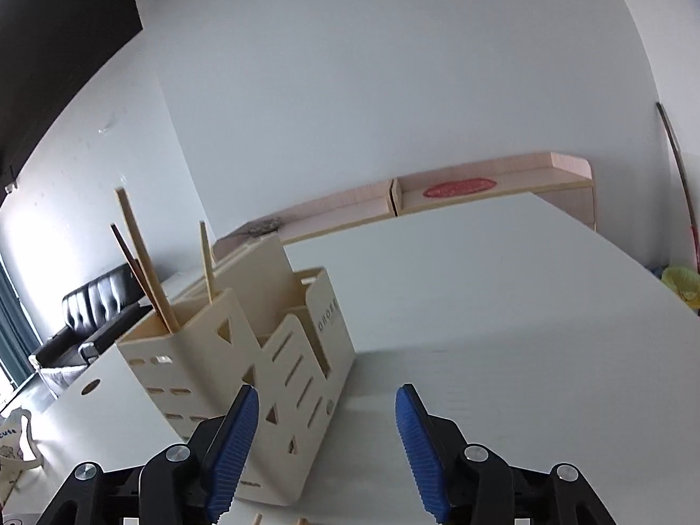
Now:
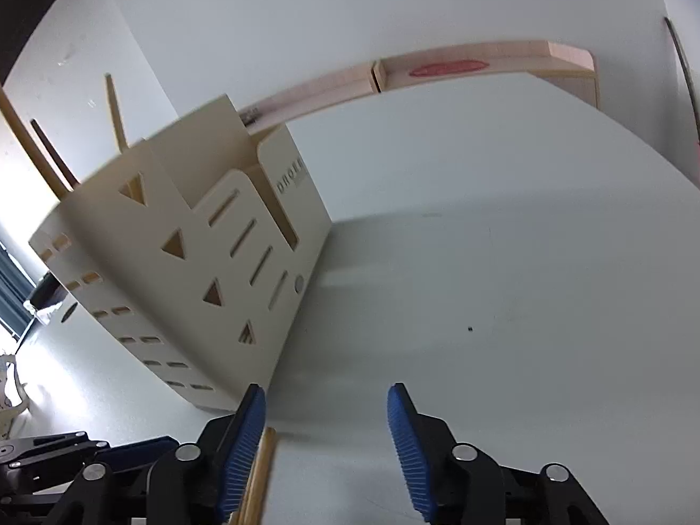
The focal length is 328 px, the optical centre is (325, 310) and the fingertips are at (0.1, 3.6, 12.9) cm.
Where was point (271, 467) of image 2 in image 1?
out of view
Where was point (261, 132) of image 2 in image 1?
[305, 272]
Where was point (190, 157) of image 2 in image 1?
[249, 293]
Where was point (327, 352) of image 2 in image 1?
[353, 462]
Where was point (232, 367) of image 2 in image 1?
[280, 471]
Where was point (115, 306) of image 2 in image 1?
[195, 415]
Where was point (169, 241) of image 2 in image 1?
[246, 373]
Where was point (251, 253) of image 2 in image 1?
[298, 382]
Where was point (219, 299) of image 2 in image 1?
[276, 419]
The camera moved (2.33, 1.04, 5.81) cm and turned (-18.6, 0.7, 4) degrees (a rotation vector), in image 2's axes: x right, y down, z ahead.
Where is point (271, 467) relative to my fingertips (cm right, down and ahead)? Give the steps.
Same point in image 1: out of view, so can't triangulate
Estimated depth ≈ 17.3 cm
Right of the camera ≈ -3.1 cm
Down from the camera ≈ 9.1 cm
From the fingertips = (right, down, depth) - fingertips = (-3.1, 9.1, 17.3) - (0.1, 3.6, 12.9) = (-3.2, 5.5, 4.4) cm
Would closing now pinch that exact spot? no
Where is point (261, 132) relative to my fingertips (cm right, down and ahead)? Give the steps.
Same point in image 1: (305, 272)
Lens distortion: too large to triangulate
Estimated depth ≈ 26.0 cm
Right of the camera ≈ -5.8 cm
Down from the camera ≈ -16.1 cm
From the fingertips = (right, down, depth) - fingertips = (-5.8, -16.1, 26.0) - (0.1, 3.6, 12.9) = (-5.9, -19.7, 13.1) cm
Would closing now pinch that exact spot? no
